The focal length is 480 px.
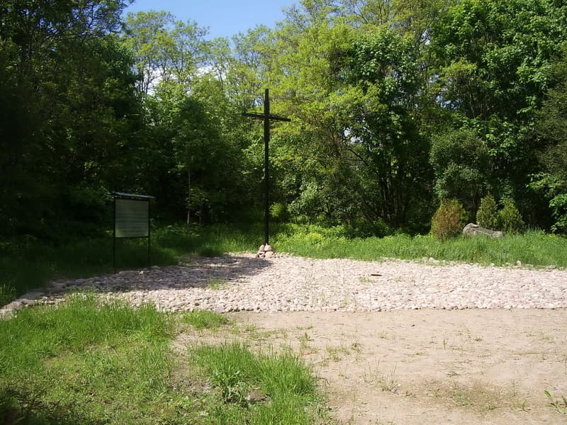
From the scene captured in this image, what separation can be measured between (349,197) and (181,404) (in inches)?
640

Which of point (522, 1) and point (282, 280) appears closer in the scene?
point (282, 280)

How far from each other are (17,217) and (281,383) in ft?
34.3

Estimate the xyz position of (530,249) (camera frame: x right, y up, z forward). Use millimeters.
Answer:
(6606, -995, 12805)

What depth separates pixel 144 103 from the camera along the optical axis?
20.7m

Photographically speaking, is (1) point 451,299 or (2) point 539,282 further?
(2) point 539,282

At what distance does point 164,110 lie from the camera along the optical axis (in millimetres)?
18891

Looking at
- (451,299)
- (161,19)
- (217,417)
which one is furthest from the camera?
(161,19)

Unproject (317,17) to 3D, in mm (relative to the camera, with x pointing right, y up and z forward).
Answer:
(1674, 9507, 23312)

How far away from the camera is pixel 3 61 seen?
1027 centimetres

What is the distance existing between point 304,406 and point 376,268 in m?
8.28

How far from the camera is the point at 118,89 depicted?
61.9ft

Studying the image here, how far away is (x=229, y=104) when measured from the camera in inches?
864

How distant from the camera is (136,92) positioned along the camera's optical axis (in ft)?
73.3

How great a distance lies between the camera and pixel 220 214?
20.6m

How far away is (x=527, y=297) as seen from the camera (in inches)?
312

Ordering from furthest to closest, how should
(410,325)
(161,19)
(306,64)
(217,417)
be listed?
(161,19)
(306,64)
(410,325)
(217,417)

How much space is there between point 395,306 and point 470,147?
12.3 meters

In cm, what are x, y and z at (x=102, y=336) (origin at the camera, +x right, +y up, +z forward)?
(-200, -136, 528)

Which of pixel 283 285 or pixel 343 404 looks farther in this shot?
pixel 283 285

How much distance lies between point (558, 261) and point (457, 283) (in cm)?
449

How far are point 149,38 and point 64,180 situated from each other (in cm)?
1654

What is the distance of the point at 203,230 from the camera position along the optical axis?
18312mm
